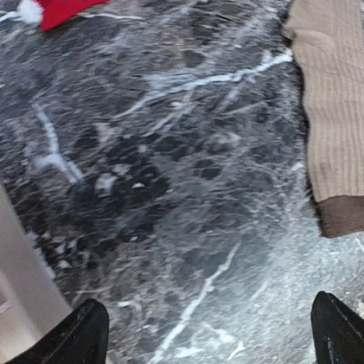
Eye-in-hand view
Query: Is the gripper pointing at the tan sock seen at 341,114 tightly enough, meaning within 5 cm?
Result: no
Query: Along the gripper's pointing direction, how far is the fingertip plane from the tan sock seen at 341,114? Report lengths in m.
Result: 0.157 m or so.
